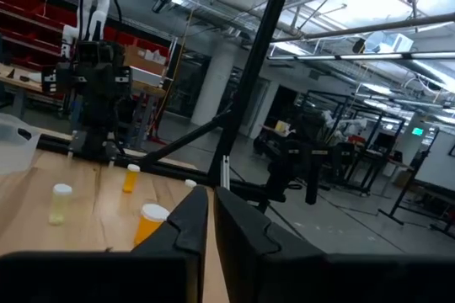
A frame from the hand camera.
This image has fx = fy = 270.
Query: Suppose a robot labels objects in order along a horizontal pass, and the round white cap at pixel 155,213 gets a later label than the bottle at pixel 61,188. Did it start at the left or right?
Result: left
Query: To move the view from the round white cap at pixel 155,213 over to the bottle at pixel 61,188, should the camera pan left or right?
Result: left
